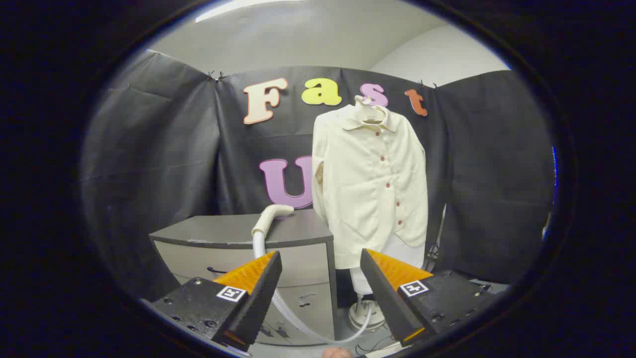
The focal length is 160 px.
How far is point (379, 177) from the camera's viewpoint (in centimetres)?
49.3

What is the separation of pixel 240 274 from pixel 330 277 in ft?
1.025

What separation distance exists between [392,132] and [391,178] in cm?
19.3

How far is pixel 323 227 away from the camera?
384 millimetres

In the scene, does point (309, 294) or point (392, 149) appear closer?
point (309, 294)

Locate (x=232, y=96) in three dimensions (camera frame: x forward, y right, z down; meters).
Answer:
(0.695, -0.518, -0.590)

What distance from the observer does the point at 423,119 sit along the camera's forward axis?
882 mm

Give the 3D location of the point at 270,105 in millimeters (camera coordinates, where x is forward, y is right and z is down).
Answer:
(736, -276, -485)

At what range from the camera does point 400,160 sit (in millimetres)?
507

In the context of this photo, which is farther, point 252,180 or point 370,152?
point 252,180

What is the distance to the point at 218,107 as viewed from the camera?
67.8 cm

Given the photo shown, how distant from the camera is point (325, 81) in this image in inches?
30.46

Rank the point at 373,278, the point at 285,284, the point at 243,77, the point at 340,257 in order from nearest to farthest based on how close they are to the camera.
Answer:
the point at 373,278 → the point at 285,284 → the point at 340,257 → the point at 243,77

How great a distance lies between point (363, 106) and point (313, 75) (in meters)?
0.528

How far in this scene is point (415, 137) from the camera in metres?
0.526

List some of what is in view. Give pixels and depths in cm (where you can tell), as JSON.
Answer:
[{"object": "stand", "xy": [361, 313]}, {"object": "grey drawer cabinet", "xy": [238, 233], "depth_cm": 35.0}, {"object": "cream buttoned shirt", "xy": [370, 184], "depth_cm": 48.8}]

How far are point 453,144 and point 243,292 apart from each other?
4.228ft

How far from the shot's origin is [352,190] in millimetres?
479
